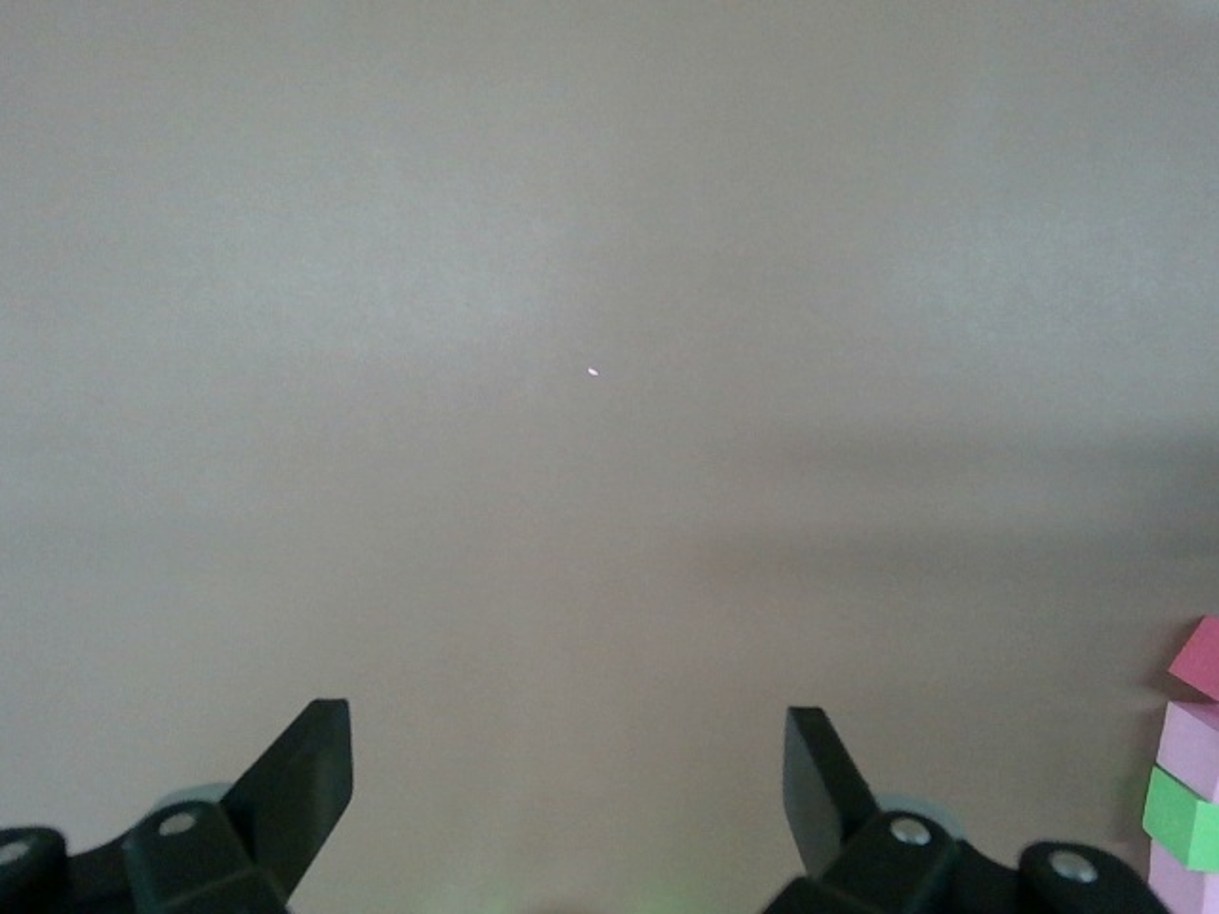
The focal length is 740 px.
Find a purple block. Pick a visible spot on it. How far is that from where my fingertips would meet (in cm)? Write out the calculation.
Where the fingertips would meet: at (569, 744), depth ≈ 16.4 cm
Purple block: at (1187, 756), depth ≈ 63.0 cm
Forward = object depth - fingertip depth = 63.0 - 16.4 = 46.6 cm
Right of the fingertips ≈ 50.2 cm
Down from the fingertips ≈ 18.9 cm
Total distance = sqrt(forward^2 + right^2 + down^2) = sqrt(46.6^2 + 50.2^2 + 18.9^2) = 71.1 cm
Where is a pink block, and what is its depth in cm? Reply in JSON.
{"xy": [1170, 876], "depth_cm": 65.7}
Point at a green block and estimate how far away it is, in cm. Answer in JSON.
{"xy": [1178, 817], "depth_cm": 63.5}
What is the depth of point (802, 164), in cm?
58.5
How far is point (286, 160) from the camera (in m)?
0.59
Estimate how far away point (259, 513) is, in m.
0.64
